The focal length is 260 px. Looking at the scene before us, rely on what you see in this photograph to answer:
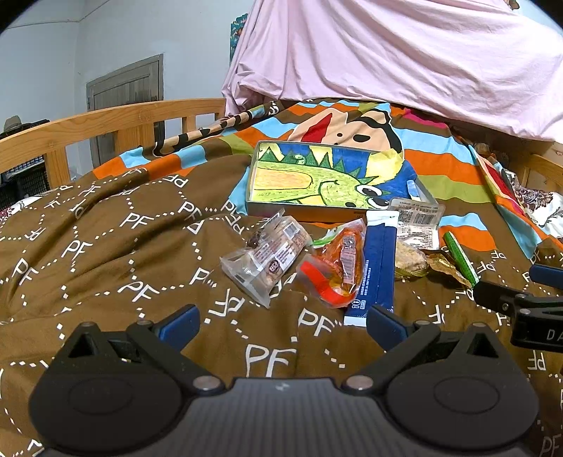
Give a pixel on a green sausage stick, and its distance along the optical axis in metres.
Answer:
(459,253), 0.314 metres

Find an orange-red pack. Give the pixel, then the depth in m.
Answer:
(337,266), 0.258 m

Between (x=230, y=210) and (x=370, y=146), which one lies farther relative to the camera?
(x=370, y=146)

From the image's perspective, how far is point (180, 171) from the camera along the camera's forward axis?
361mm

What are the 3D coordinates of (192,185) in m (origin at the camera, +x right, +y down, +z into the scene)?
(-0.133, -0.086, 0.356)

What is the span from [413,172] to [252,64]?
27.95 inches

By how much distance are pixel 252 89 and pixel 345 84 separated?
321 mm

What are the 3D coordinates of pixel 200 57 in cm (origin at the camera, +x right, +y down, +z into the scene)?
(-44.8, -100.2, 107.4)

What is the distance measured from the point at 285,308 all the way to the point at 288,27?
3.643 feet

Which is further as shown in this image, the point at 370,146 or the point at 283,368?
the point at 370,146

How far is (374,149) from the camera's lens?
599 millimetres

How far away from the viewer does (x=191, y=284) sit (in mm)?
248

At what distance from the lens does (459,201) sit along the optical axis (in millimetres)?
473

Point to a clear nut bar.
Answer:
(267, 254)

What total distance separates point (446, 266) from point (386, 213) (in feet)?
0.346

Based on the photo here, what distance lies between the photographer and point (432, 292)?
0.258 m

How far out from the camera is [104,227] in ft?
0.795

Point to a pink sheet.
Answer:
(404,56)

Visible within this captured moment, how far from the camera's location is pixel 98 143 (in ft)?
5.148

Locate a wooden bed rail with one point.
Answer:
(105, 123)

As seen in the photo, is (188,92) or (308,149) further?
(188,92)

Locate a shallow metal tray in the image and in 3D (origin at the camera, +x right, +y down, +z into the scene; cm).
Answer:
(327, 210), at (6.6, -5.2, 39.9)

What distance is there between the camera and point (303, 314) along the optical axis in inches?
8.13
